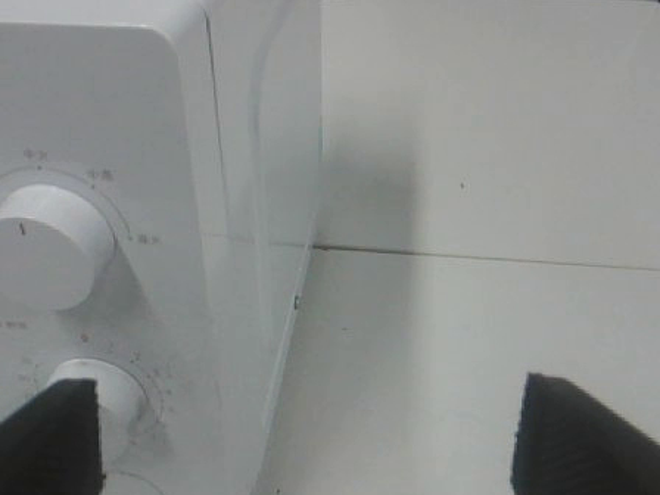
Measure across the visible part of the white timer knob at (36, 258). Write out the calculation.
Physical size ≈ 3.9 cm
Opposite edges: (13, 298), (75, 194)
Apparent size = √((75 − 13)² + (298 − 194)²) = 121 px
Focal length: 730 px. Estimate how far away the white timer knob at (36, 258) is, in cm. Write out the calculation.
Depth = focal length × physical size / apparent size = 730 × 3.9 / 121 = 23.5 cm
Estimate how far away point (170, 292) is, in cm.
24.5
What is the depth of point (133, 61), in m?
0.20
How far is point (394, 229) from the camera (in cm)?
56.3
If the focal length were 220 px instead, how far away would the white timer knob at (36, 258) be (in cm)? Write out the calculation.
Depth = focal length × physical size / apparent size = 220 × 3.9 / 121 = 7.1 cm
